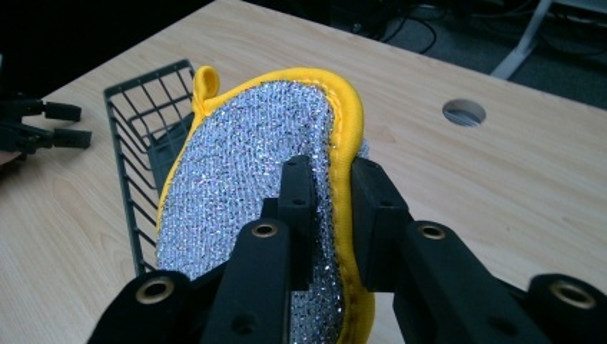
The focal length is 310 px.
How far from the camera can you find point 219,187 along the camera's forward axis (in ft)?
0.385

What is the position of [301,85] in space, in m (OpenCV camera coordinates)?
(-0.001, -0.031, 0.111)

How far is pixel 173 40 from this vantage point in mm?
567

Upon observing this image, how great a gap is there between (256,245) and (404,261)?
35 millimetres

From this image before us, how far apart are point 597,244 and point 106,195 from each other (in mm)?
493

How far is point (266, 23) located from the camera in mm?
571

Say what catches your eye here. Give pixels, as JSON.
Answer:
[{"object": "dark wire basket", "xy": [146, 129]}]

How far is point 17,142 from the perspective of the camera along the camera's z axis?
34.8 centimetres

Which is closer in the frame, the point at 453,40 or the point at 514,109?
the point at 514,109

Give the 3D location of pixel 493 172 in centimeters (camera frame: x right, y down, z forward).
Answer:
(19.9, 0.1, 32.4)

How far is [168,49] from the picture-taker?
0.549m

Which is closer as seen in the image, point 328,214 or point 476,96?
point 328,214

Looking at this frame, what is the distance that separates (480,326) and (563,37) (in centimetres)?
203.7

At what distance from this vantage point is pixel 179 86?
0.475 meters

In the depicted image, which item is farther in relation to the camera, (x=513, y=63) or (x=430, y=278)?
(x=513, y=63)

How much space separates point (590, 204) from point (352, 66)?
0.320 m

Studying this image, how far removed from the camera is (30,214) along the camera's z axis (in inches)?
13.99

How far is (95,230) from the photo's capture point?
33.3cm
